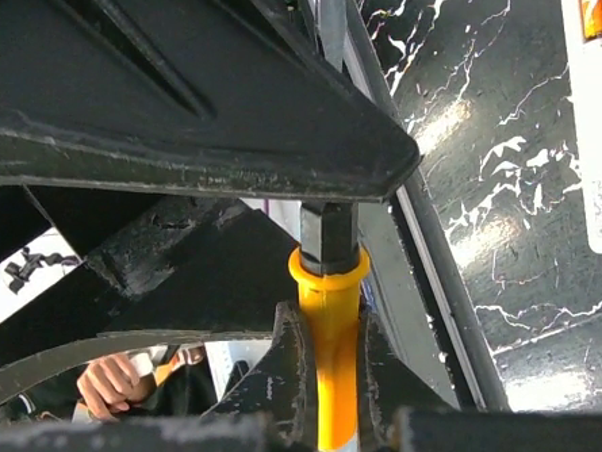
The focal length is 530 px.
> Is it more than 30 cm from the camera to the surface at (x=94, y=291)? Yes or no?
No.
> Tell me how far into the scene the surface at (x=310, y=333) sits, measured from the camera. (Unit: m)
0.128 m.
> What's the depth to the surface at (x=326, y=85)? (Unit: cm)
9.5 cm.
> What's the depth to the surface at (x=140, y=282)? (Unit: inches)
6.5 in.
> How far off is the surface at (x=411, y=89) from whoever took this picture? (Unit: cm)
35.9 cm.
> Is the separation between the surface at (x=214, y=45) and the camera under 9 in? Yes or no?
Yes.
